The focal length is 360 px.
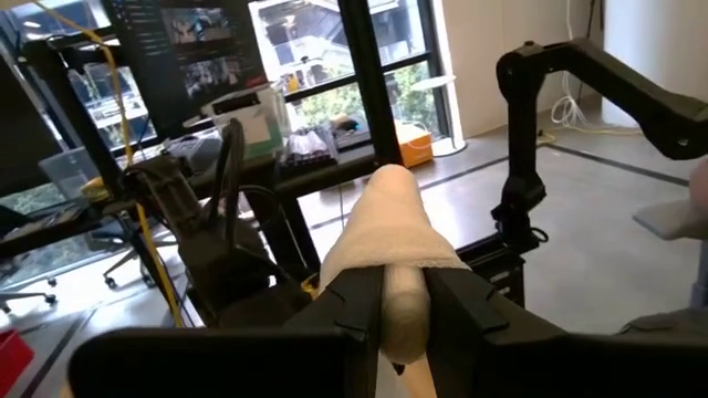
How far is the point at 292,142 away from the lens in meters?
1.12

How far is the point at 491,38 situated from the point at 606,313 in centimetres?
255.6

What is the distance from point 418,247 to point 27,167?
11.643 feet

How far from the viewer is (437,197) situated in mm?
2607

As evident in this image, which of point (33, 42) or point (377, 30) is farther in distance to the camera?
point (377, 30)

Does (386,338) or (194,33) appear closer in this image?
(386,338)

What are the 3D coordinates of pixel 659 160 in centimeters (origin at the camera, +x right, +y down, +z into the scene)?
(192.4, -26.5, 224.7)

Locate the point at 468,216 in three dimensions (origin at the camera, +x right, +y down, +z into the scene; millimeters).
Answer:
(704, 86, 2263)

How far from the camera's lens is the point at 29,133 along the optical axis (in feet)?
8.46

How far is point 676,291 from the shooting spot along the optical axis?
136.5 cm

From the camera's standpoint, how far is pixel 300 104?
10.529 ft

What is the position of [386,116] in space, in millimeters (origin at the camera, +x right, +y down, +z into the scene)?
(47, -138, 574)

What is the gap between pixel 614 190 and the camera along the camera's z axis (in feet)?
6.85

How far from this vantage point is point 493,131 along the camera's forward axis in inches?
137.39

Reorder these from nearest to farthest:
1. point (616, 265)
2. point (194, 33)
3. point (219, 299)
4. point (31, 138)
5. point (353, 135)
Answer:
point (219, 299)
point (194, 33)
point (353, 135)
point (616, 265)
point (31, 138)

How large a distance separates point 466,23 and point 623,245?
2.22 meters

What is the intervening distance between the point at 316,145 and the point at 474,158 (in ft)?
7.57

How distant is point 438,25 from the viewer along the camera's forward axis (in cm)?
300.9

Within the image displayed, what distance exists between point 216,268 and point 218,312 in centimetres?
3.7

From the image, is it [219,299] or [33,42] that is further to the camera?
[33,42]

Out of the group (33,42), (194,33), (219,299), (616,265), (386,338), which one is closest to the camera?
(386,338)

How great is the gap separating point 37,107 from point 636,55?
4.39m

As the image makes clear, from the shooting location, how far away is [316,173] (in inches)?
37.98
